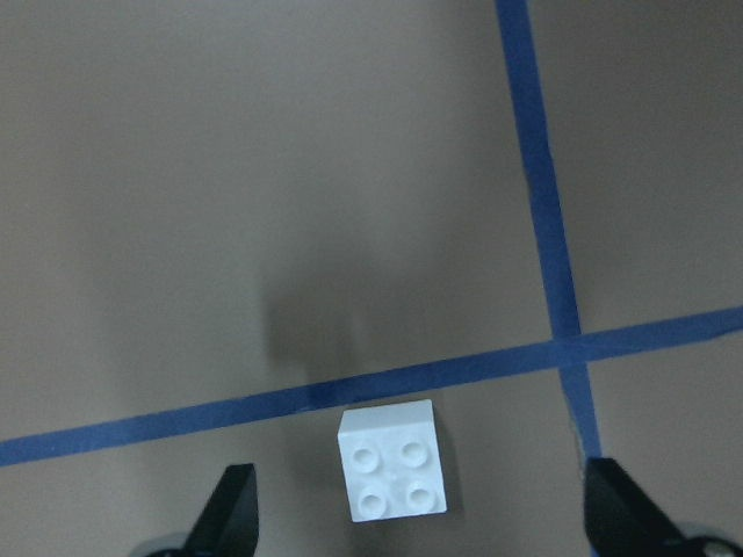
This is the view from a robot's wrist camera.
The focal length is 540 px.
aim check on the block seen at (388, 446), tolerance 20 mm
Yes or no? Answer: Yes.
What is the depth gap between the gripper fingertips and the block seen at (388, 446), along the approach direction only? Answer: Approximately 0.012 m.
